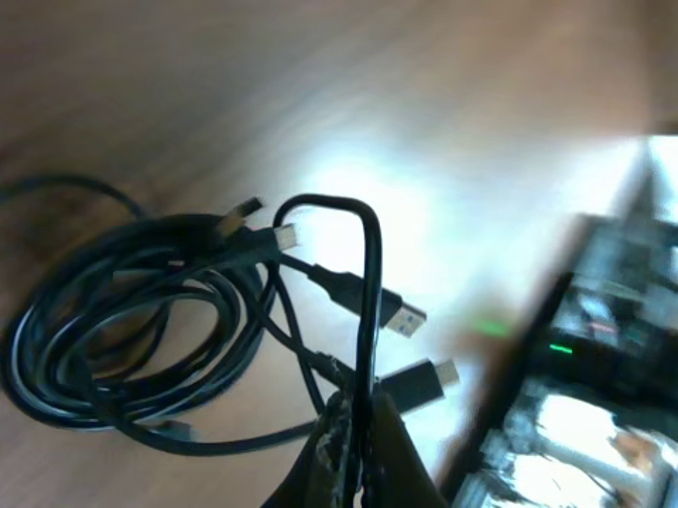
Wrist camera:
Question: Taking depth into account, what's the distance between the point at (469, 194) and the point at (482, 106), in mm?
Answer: around 68mm

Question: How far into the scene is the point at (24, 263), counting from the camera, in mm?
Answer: around 171mm

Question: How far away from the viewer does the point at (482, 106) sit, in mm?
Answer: around 349mm

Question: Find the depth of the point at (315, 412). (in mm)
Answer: around 280mm

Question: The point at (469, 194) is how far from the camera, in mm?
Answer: around 355mm

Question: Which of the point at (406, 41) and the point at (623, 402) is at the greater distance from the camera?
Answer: the point at (623, 402)

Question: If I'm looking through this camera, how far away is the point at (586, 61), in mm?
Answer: around 467mm

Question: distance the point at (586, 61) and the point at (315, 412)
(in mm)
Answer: around 450mm

